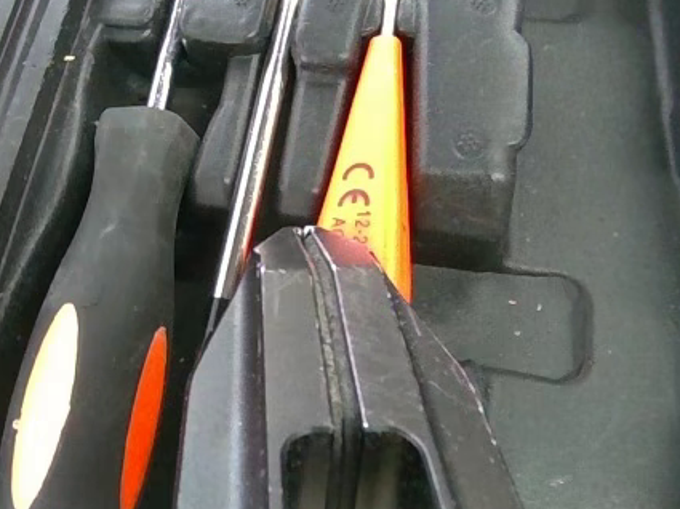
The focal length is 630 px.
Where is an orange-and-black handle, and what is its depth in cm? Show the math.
Location: (88, 376)
Edge pixels: (29, 342), (166, 373)
Apparent span = √((166 - 29)² + (373 - 342)²) = 140 px
Real span ≈ 2.3 cm
Distance from the camera = focal length · real span / apparent span = 630 · 2.3 / 140 = 10.3 cm
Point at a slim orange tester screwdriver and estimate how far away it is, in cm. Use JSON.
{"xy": [376, 144], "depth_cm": 10.9}
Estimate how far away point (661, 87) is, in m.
0.124
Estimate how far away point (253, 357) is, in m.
0.066
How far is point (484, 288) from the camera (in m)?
0.117
